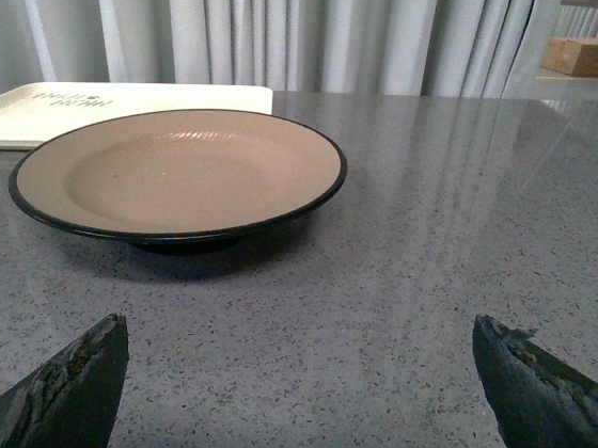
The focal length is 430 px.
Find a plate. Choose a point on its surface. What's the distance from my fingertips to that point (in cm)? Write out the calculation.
Where the fingertips would meet: pixel (290, 327), depth ≈ 10.0 cm
Plate: pixel (157, 179), depth ≈ 34.1 cm
Forward = object depth − fingertip depth = 34.1 − 10.0 = 24.1 cm
Right of the fingertips ≈ -8.7 cm
Down from the fingertips ≈ -6.5 cm
Distance = √(forward² + right² + down²) = √(24.1² + (-8.7)² + (-6.5)²) = 26.4 cm
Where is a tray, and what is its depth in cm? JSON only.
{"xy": [32, 114], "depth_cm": 55.7}
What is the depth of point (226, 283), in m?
0.254
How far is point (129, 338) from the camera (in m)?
0.215
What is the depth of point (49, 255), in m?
0.279
